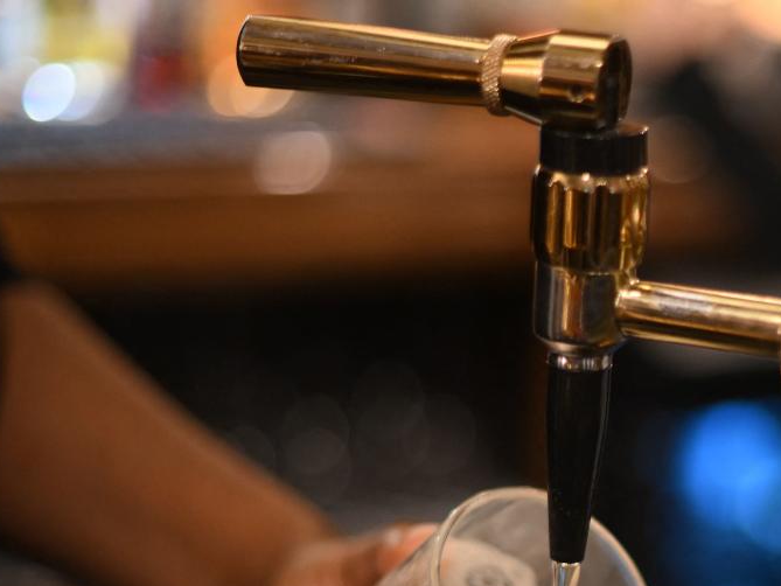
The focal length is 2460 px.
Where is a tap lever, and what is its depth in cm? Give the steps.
Position in the image: (447, 67)
Endpoints: (238, 49), (629, 84)
Size in pixels = √((629 − 238)² + (84 − 49)²) = 393 px
True size ≈ 9.1 cm
Depth = focal length × true size / size in pixels = 2460 × 9.1 / 393 = 57.0 cm
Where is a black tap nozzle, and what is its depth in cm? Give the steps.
Position in the image: (574, 447)
Endpoints: (567, 562), (580, 357)
Size in pixels = √((580 − 567)² + (562 − 357)²) = 205 px
True size ≈ 4.9 cm
Depth = focal length × true size / size in pixels = 2460 × 4.9 / 205 = 58.8 cm
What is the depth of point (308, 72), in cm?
57.6
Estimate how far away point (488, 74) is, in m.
0.565
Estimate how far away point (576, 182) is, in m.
0.562
